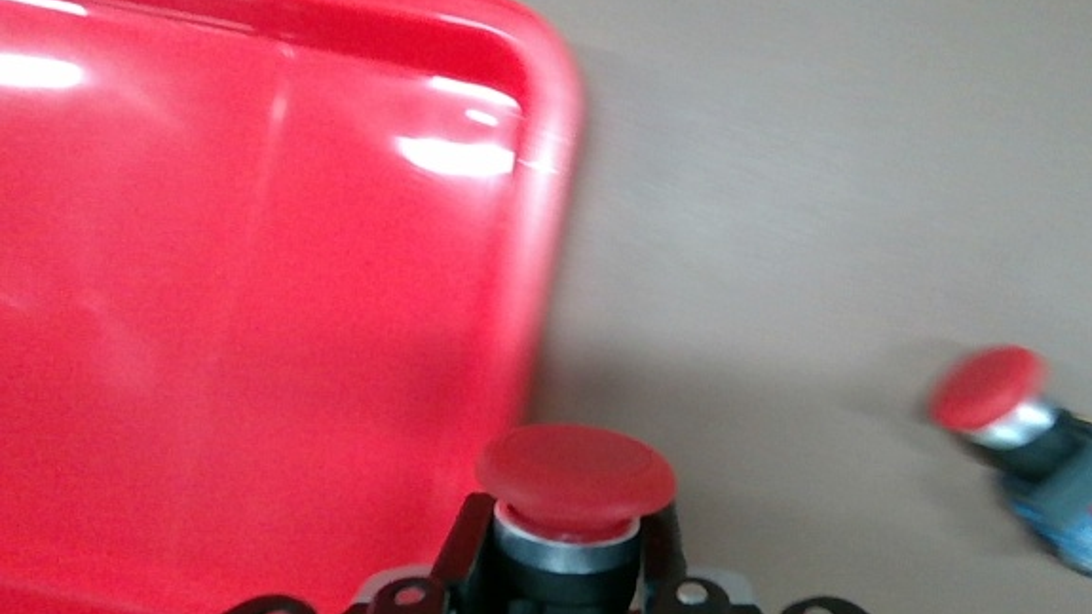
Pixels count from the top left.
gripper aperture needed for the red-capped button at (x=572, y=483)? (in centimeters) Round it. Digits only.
4

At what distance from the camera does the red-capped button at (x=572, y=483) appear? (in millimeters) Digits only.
135

